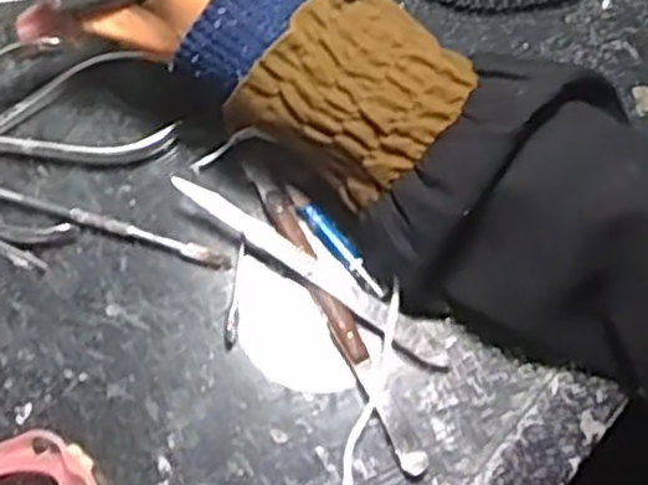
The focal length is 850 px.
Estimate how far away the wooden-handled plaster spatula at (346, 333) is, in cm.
36.6
